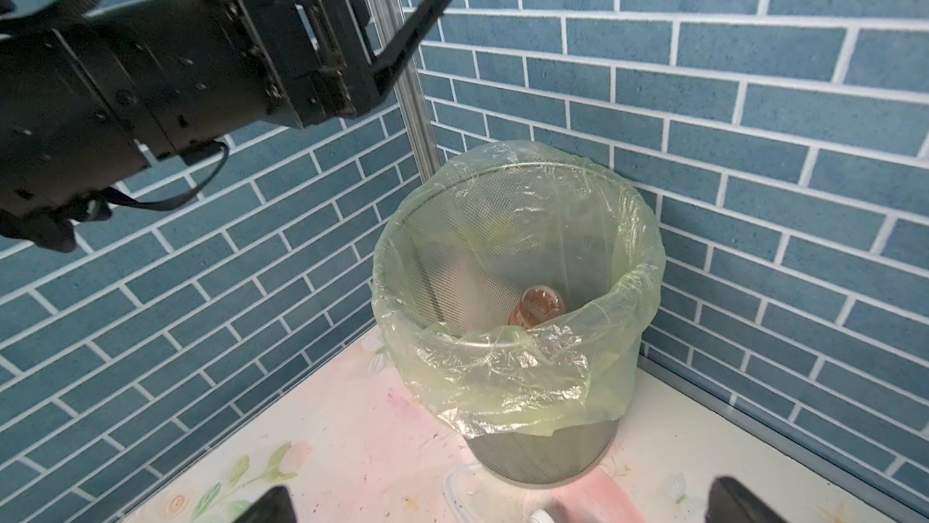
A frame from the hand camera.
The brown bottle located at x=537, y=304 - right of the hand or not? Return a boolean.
true
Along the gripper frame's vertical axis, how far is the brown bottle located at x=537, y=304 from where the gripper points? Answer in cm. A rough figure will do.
down 20
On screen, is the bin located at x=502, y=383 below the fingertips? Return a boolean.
false
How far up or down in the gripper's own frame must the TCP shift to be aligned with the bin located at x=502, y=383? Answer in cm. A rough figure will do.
down 11
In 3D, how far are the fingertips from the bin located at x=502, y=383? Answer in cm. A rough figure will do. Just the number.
20
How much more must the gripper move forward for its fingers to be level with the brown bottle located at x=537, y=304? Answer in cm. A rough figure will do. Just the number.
39
